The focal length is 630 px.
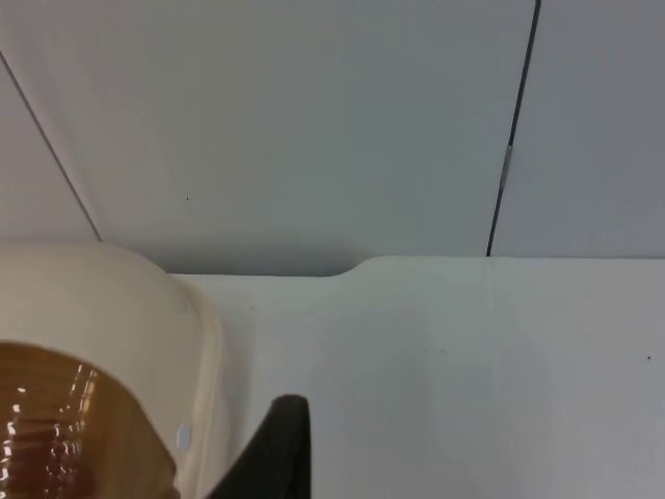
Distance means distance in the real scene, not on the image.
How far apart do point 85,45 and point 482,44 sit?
290mm

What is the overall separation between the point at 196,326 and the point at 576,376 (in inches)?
12.92

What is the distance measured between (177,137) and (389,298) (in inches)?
9.74

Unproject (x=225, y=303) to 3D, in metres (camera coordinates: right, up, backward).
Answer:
(-0.105, -0.035, -0.631)

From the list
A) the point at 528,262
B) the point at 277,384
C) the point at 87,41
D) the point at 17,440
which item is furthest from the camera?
the point at 528,262

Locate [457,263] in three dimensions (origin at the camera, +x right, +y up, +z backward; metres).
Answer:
(0.128, 0.004, -0.641)

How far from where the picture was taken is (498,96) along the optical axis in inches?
18.95

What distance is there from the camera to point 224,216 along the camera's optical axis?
0.624 meters

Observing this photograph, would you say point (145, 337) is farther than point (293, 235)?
No

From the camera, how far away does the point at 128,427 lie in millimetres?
340

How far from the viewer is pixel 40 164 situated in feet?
1.920

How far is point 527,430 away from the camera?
52.0 cm

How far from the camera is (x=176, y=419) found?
1.228 feet

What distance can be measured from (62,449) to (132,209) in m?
0.346

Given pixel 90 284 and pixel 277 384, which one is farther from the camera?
pixel 277 384

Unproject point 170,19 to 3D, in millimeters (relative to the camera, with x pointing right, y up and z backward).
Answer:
(-113, 176, -451)

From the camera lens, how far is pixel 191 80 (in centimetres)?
49.3

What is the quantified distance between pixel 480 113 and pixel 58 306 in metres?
0.336

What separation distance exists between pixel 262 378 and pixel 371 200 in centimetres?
19.2

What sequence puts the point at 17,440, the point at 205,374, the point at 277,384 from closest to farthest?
the point at 17,440, the point at 205,374, the point at 277,384

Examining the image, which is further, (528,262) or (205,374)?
(528,262)

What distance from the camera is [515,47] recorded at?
44.7 centimetres

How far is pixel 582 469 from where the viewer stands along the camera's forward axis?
19.56 inches
